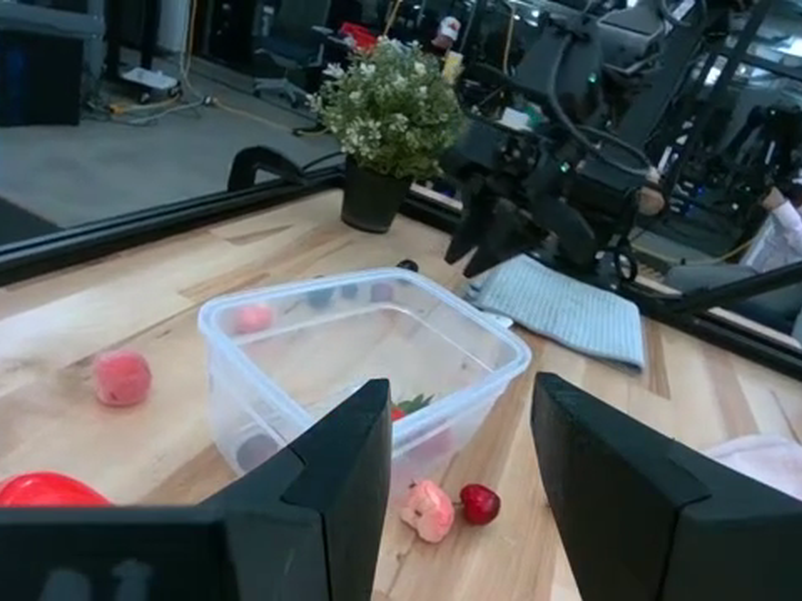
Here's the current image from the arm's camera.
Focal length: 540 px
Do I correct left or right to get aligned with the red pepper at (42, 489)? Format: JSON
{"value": "left"}

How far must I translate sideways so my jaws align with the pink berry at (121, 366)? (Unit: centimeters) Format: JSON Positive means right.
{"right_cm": -17.3}

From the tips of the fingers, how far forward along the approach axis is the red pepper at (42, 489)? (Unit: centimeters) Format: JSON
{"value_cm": 6.4}

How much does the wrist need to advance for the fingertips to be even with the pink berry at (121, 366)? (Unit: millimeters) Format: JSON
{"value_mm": 174}

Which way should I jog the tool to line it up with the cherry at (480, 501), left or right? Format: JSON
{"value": "right"}

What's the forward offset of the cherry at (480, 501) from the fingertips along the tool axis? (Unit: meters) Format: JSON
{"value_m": 0.150}

